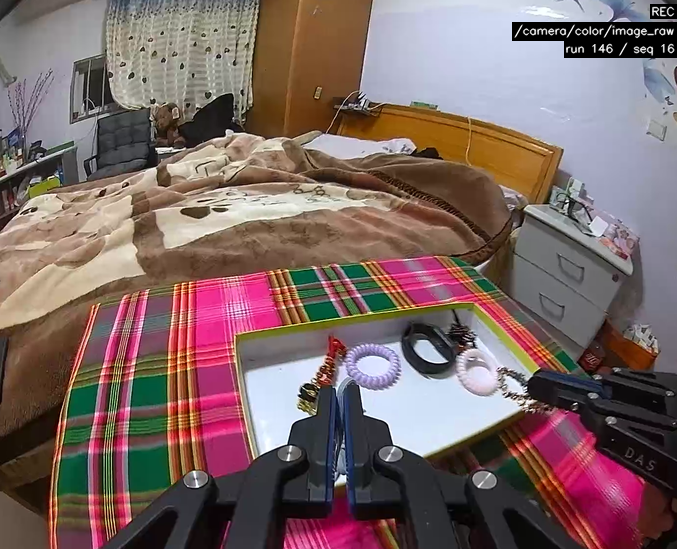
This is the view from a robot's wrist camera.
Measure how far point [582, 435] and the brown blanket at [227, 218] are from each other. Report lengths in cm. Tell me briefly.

About 77 centimeters, straight-line.

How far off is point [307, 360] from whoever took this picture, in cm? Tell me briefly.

Roughly 28 centimeters.

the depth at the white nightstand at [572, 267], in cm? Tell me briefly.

Looks like 72 centimeters.

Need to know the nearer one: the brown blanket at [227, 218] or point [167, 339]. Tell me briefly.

Point [167, 339] is closer to the camera.

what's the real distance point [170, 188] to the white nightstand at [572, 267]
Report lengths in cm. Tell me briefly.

About 129 centimeters, straight-line.

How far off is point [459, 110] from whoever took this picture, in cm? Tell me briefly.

About 135 centimeters.

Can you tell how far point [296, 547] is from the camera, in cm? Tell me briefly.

It's about 13 centimeters away.

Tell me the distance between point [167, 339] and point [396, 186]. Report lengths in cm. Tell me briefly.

Looks like 91 centimeters.

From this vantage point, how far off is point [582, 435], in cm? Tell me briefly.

It's 21 centimeters away.

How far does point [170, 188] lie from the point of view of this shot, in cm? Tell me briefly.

86 centimeters or so.

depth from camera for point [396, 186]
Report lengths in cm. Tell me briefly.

101 centimeters.

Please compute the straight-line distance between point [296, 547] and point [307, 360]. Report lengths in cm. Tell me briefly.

Roughly 17 centimeters in a straight line.

